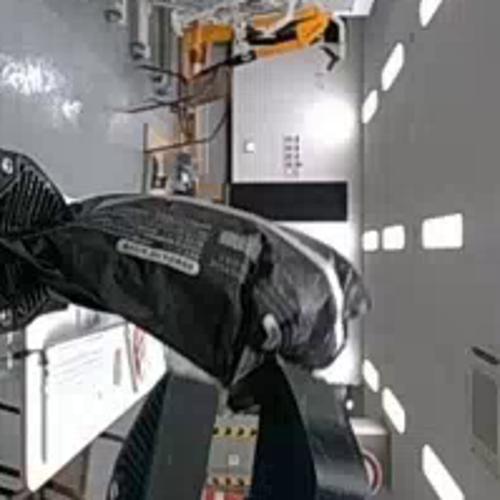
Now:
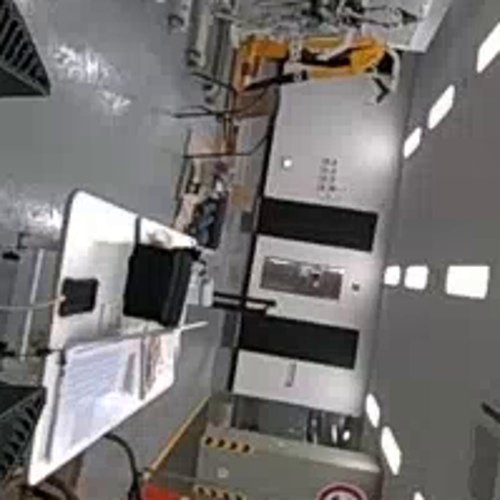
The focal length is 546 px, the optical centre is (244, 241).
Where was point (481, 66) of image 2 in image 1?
[425, 19]
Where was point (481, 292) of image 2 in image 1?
[457, 241]
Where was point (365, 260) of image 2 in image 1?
[342, 229]
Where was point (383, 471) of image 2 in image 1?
[389, 432]
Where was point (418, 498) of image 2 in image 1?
[427, 451]
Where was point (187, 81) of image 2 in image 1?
[135, 75]
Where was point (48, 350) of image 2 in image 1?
[27, 351]
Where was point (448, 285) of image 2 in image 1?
[425, 239]
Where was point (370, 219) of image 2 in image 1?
[341, 189]
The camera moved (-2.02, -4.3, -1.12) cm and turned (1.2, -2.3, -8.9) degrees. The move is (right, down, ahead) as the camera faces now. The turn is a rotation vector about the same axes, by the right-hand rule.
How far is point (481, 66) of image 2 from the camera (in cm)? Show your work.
Match in image 1: (425, 19)
Lens distortion: small
With the camera's turn undone = (425, 19) rotated by (-1.2, 2.3, 8.9) degrees = (480, 61)
Disparity in y = 61 - 66 = -5 px, too small to triangulate
Depth ≈ 585.1 cm
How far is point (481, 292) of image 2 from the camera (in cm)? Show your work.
Match in image 1: (457, 241)
Lens distortion: small
With the camera's turn undone = (457, 241) rotated by (-1.2, 2.3, 8.9) degrees = (479, 288)
Disparity in y = 288 - 292 = -4 px, too small to triangulate
Depth ≈ 476.0 cm
